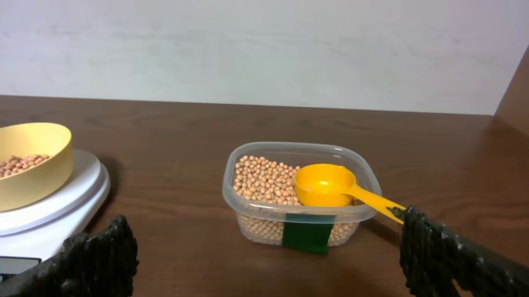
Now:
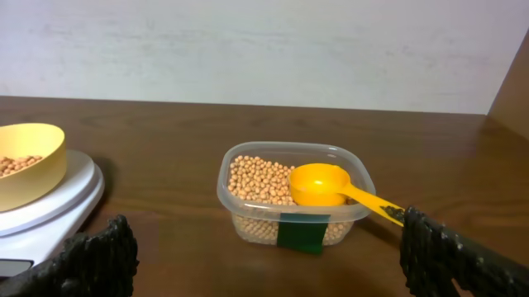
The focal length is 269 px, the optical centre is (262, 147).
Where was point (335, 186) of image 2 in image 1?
[340, 186]
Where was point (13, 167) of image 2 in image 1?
[21, 166]
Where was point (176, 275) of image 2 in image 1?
[181, 274]
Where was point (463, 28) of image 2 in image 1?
[469, 28]
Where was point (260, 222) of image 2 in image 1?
[266, 222]
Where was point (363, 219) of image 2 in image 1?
[368, 220]
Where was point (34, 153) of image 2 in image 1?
[41, 152]
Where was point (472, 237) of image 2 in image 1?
[477, 238]
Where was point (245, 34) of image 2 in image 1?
[250, 34]
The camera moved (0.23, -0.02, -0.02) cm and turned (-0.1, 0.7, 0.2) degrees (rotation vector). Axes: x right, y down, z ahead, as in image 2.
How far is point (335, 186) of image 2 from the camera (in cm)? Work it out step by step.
Same point in image 1: (340, 186)
Lens distortion: small
Corrected for the turn = (340, 186) rotated by (0.1, -0.7, -0.2) degrees = (337, 185)
Shift in x = 337 - 335 = 2 px, too small to triangulate
Depth by eye ≈ 27.7 cm
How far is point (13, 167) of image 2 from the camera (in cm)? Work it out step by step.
Same point in image 1: (21, 166)
Lens distortion: small
Corrected for the turn = (21, 166) rotated by (0.1, -0.7, -0.2) degrees = (15, 167)
Shift in x = 15 - 13 = 2 px, too small to triangulate
Depth by eye ≈ 30.7 cm
